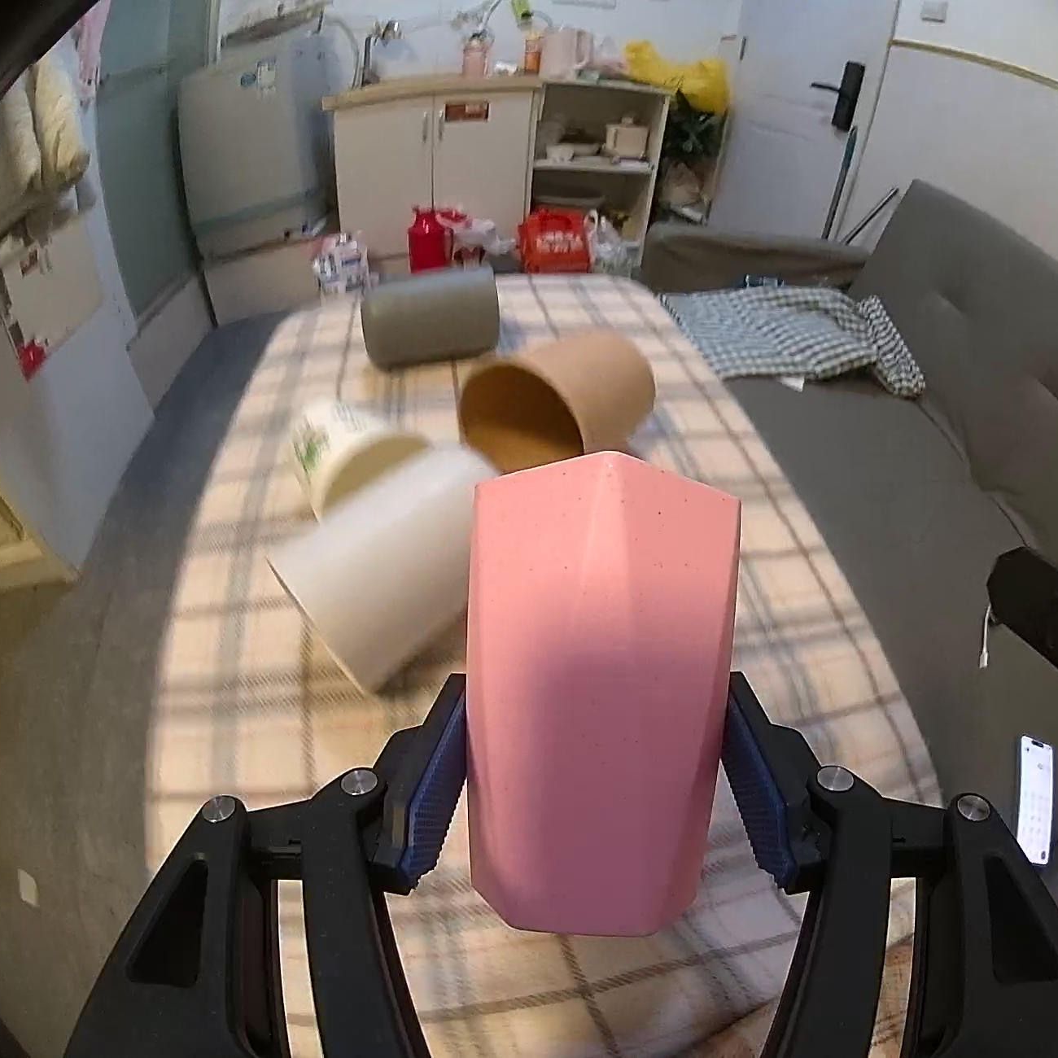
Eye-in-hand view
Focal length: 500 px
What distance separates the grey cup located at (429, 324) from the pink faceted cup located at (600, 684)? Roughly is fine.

Just about 33cm.

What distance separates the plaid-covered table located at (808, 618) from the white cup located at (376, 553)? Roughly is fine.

Just about 22cm.

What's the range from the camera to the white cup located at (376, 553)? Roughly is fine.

It's roughly 18cm from the lens.

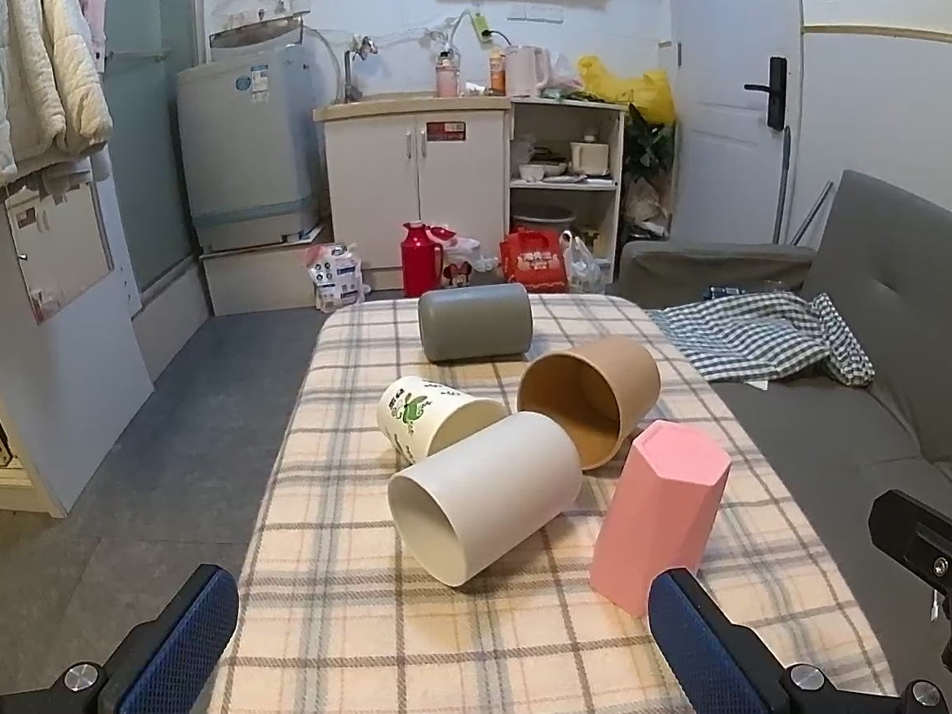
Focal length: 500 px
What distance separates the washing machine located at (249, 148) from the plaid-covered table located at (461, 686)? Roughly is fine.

Just about 197cm.

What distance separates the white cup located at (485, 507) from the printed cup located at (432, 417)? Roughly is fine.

Just about 8cm.

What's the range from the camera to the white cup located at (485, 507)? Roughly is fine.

It's roughly 26cm from the lens.

